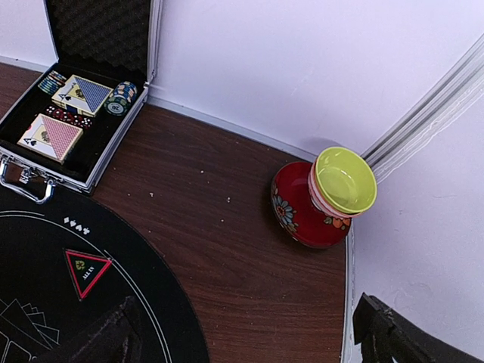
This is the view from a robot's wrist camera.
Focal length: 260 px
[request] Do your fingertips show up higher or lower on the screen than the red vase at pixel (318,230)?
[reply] Lower.
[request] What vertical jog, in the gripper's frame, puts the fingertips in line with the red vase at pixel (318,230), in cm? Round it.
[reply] Down by 15 centimeters.
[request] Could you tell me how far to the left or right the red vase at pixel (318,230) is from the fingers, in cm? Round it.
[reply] Right by 11 centimeters.
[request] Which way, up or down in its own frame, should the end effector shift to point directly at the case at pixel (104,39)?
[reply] Up.
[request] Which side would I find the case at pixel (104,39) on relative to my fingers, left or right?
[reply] Left.
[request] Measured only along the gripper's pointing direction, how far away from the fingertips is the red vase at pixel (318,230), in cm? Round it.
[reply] Around 27 centimeters.
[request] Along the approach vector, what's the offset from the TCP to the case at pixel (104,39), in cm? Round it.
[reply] Around 32 centimeters.
